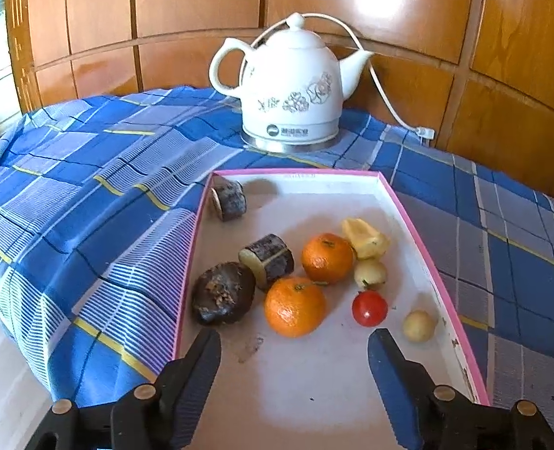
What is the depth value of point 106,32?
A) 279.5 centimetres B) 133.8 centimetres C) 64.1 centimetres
C

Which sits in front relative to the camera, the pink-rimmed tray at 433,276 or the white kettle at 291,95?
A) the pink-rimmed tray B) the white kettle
A

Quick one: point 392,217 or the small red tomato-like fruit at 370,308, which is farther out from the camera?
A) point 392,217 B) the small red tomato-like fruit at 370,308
A

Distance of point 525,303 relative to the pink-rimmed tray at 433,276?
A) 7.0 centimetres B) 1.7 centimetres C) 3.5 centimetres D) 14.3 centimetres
D

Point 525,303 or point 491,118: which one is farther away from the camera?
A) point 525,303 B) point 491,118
B

